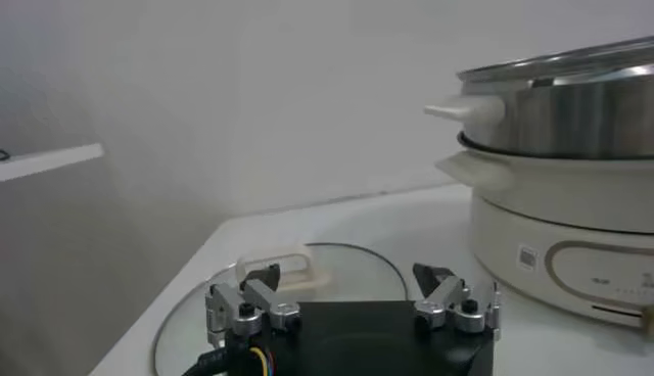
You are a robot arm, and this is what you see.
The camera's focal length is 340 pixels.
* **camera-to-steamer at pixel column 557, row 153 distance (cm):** 25.2
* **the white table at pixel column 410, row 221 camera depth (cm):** 55.0
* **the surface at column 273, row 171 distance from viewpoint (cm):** 69.5
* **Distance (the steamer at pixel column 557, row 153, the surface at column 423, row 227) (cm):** 28.2
